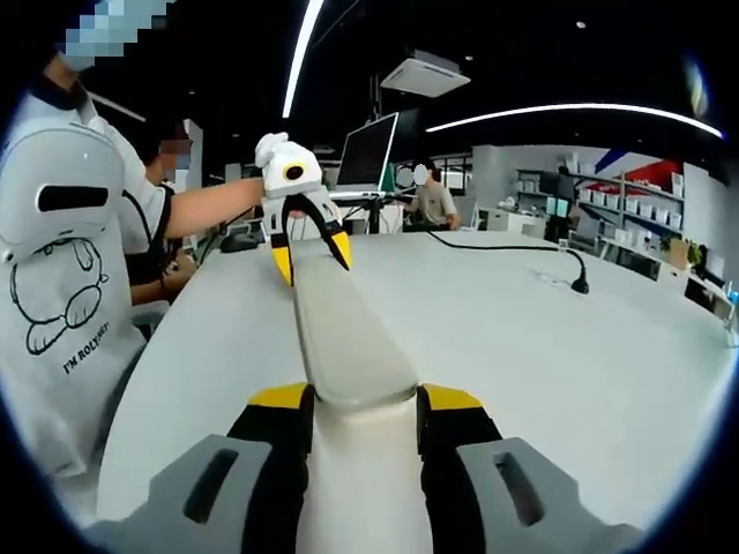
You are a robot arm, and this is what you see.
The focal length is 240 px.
Estimate the true distance between the surface at (389, 214) and the monitor near (367, 151). Answer in a sentence.
Answer: The distance from the surface at (389, 214) to the monitor near (367, 151) is 132.7 centimetres.
Estimate the true distance between the surface at (523, 413) and the surface at (270, 283). Answer in a sentence.
Answer: The distance from the surface at (523, 413) to the surface at (270, 283) is 32.8 centimetres.
Estimate the true distance between the surface at (394, 388) and the surface at (298, 403). Answer in a sentence.
Answer: The distance from the surface at (394, 388) to the surface at (298, 403) is 5.0 centimetres.
Estimate the true distance between the surface at (195, 156) and the surface at (469, 299). Answer in a sentence.
Answer: The distance from the surface at (195, 156) to the surface at (469, 299) is 531.7 centimetres.
How much distance separates the camera from the surface at (195, 156)? Tell me briefly.
Answer: The camera depth at the surface at (195, 156) is 350.5 centimetres.
